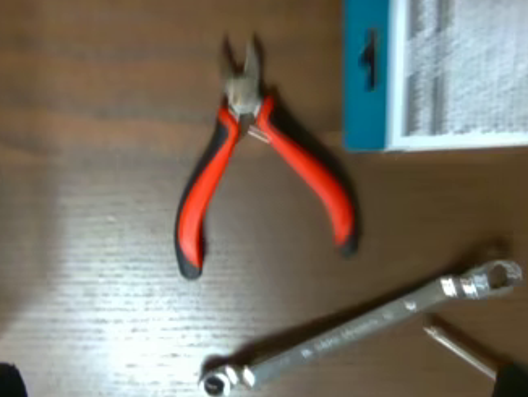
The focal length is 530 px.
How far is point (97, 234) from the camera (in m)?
0.248
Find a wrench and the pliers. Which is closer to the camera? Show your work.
Wrench: pixel (486, 281), depth ≈ 25.3 cm
Pliers: pixel (248, 110), depth ≈ 22.8 cm
Depths: 22.8 < 25.3
Closer to the camera: pliers
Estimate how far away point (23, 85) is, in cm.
22.7
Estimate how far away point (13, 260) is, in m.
0.251
